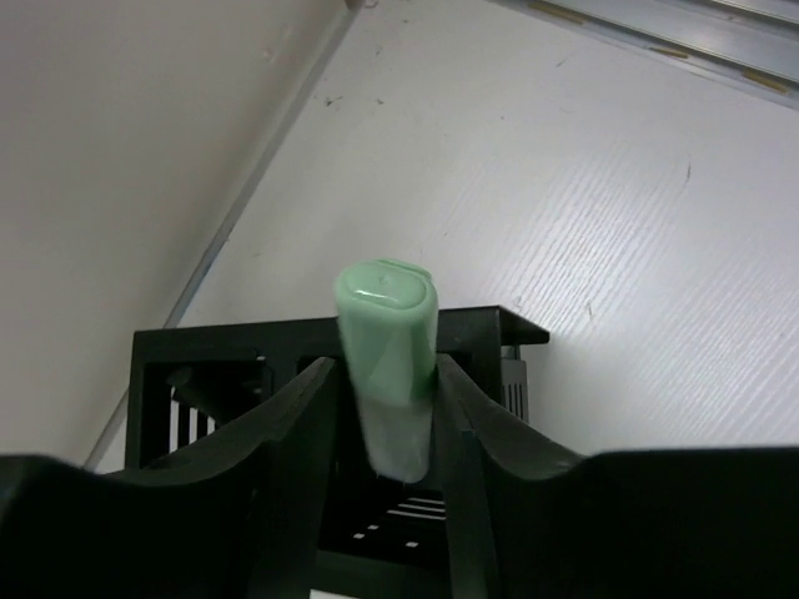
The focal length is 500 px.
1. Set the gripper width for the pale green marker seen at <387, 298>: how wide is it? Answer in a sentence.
The pale green marker seen at <387, 298> is roughly 0.024 meters across.
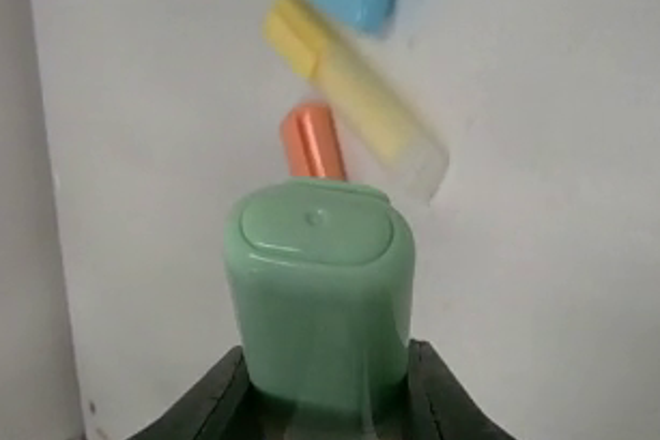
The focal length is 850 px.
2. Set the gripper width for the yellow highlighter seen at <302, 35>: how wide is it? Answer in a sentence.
The yellow highlighter seen at <302, 35> is roughly 0.022 meters across.
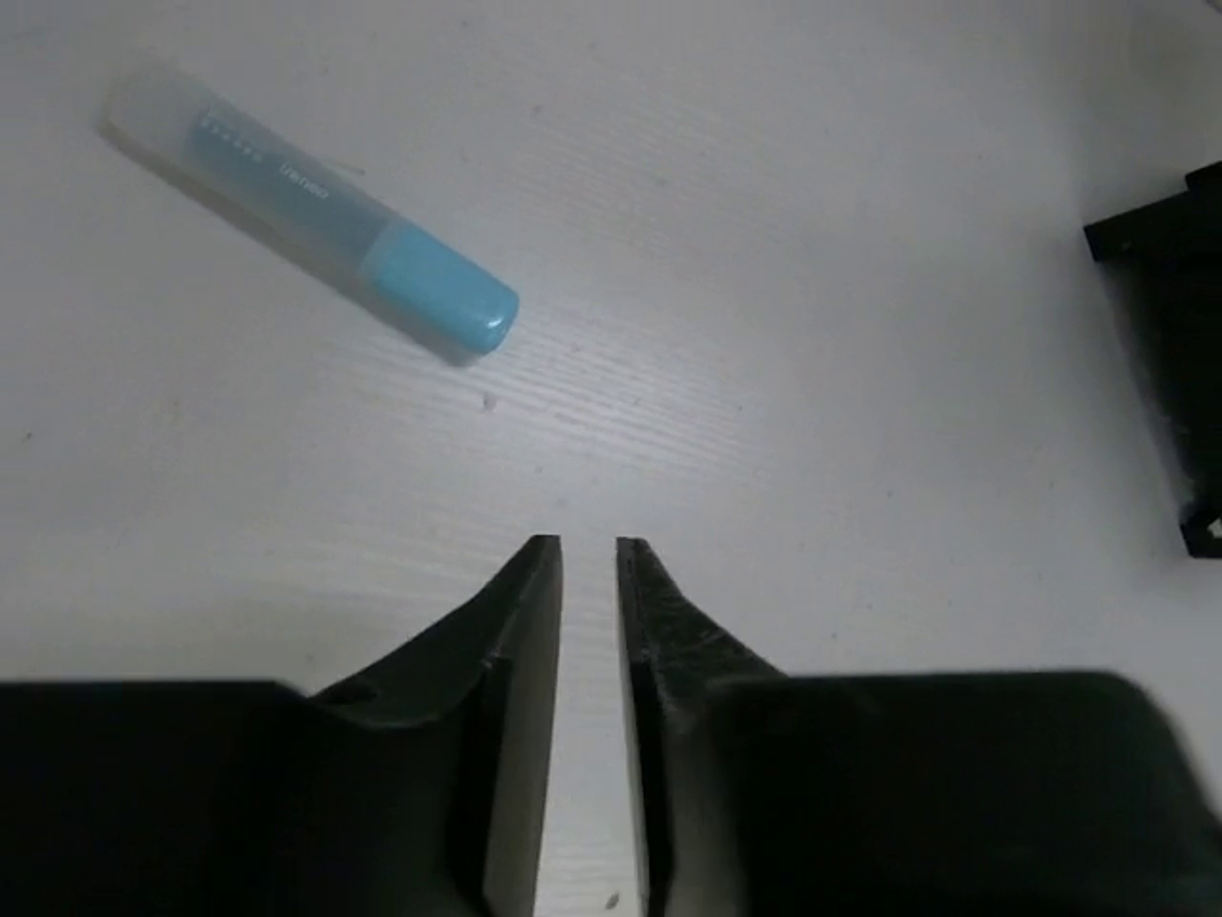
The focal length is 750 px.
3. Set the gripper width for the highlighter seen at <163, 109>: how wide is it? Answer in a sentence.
The highlighter seen at <163, 109> is roughly 0.023 meters across.
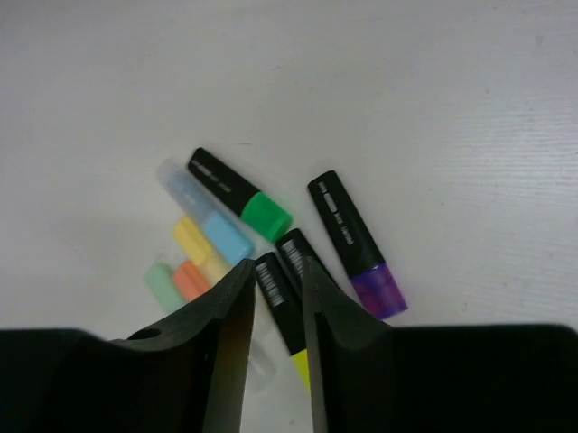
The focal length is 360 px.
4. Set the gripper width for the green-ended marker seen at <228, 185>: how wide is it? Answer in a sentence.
The green-ended marker seen at <228, 185> is roughly 0.024 meters across.
